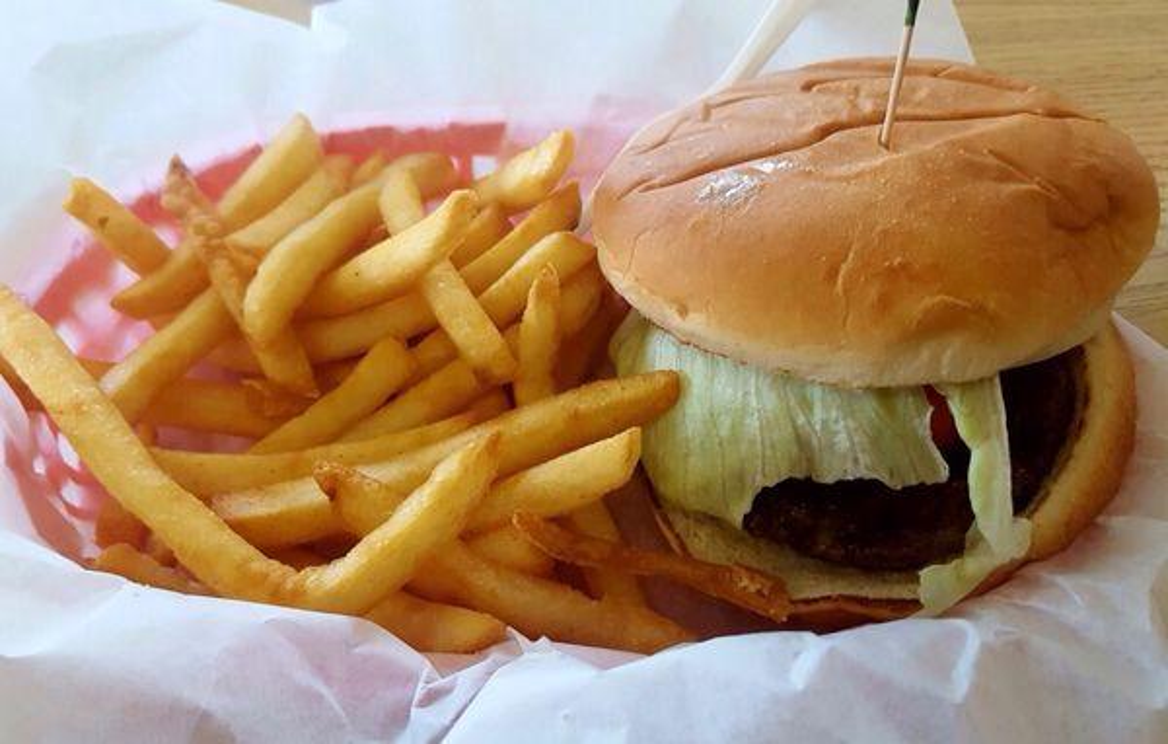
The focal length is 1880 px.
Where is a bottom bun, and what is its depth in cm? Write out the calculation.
Position in the image: (900, 589)
Edges: (678, 550), (1133, 433)
Apparent size = √((1133 − 678)² + (550 − 433)²) = 470 px
Real size ≈ 9.3 cm
Distance = focal length × real size ÷ apparent size = 1880 × 9.3 ÷ 470 = 37.2 cm
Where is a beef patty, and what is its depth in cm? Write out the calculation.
Position in the image: (923, 507)
Edges: (752, 534), (1075, 409)
Apparent size = √((1075 − 752)² + (534 − 409)²) = 346 px
Real size ≈ 6.8 cm
Distance = focal length × real size ÷ apparent size = 1880 × 6.8 ÷ 346 = 36.9 cm
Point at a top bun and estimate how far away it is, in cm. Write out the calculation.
Position in the image: (878, 223)
Edges: (594, 223), (1159, 219)
Apparent size = √((1159 − 594)² + (223 − 219)²) = 565 px
Real size ≈ 10.9 cm
Distance = focal length × real size ÷ apparent size = 1880 × 10.9 ÷ 565 = 36.3 cm
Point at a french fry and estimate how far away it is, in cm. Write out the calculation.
Position in the image: (512, 450)
Edges: (220, 513), (676, 388)
Apparent size = √((676 − 220)² + (513 − 388)²) = 473 px
Real size ≈ 9.4 cm
Distance = focal length × real size ÷ apparent size = 1880 × 9.4 ÷ 473 = 37.4 cm
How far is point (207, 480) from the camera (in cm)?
37.1
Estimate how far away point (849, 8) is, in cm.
45.4
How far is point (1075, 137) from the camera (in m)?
0.379
